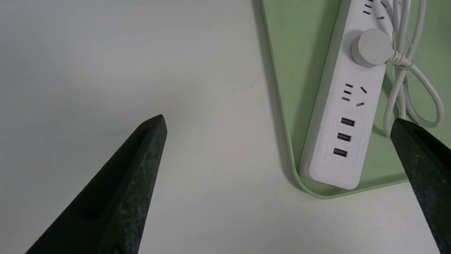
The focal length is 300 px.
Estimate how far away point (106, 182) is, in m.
0.083
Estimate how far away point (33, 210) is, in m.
0.257
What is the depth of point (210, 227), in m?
0.277
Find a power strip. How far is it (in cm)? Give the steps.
Location: (341, 123)
Endpoints: (325, 64), (383, 78)
Apparent span = sqrt((383 - 325)^2 + (78 - 64)^2) = 60 px
Physical span ≈ 5.4 cm
Distance from the camera = focal length * physical span / apparent span = 300 * 5.4 / 60 = 27.0 cm
